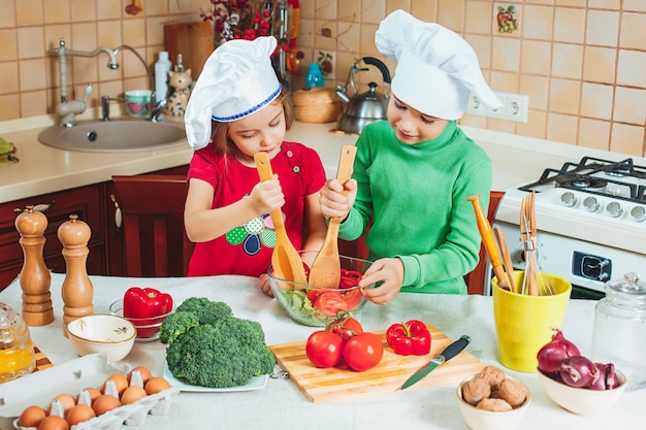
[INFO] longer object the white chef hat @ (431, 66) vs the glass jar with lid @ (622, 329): The white chef hat.
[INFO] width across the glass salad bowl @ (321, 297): 0.18 metres.
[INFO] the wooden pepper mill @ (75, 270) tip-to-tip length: 0.23 metres.
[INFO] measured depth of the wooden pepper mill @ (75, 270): 2.54 metres.
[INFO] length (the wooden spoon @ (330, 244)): 0.28 metres.
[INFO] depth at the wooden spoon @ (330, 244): 2.63 metres.
